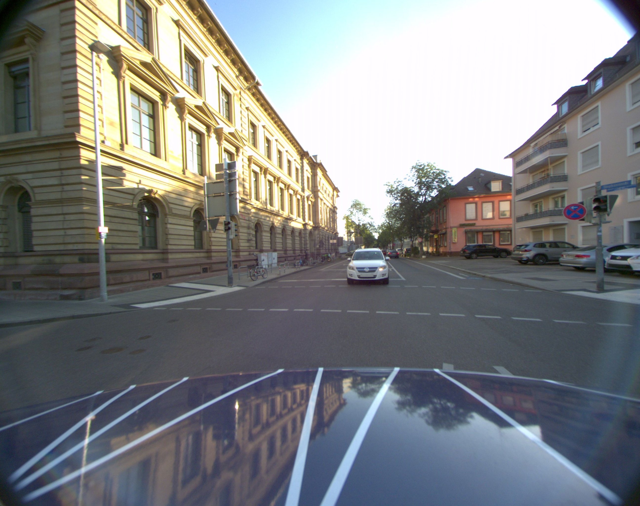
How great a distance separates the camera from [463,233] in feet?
102

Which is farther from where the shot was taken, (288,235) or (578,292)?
(288,235)

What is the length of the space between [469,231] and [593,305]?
27732 millimetres

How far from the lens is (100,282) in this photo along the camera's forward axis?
25.3 ft

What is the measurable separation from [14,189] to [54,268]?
342 cm

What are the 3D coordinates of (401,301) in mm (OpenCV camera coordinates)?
(2553, 1445, 7152)

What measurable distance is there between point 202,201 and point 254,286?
6.43 m

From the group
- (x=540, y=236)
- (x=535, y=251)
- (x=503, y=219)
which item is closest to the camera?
(x=535, y=251)

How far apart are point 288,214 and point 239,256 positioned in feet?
40.1

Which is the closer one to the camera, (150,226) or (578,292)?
(578,292)

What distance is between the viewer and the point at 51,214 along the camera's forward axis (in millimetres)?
8200

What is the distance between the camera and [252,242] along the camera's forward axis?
19210 millimetres

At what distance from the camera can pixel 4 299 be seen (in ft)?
27.4

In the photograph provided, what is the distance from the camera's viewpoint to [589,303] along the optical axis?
21.8 ft

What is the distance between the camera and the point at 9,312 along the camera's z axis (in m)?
7.15

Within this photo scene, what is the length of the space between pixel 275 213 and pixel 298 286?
46.6 feet

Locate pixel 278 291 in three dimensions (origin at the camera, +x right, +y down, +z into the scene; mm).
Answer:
(-1950, 1634, 10312)

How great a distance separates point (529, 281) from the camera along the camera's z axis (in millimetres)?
10243

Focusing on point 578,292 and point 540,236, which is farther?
point 540,236

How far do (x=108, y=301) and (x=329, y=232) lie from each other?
3436cm

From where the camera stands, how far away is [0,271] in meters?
8.55

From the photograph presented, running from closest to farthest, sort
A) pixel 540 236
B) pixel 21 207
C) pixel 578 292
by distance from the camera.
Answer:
pixel 578 292 → pixel 21 207 → pixel 540 236

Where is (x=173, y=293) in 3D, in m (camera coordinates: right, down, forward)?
(-6.41, 1.66, 9.78)
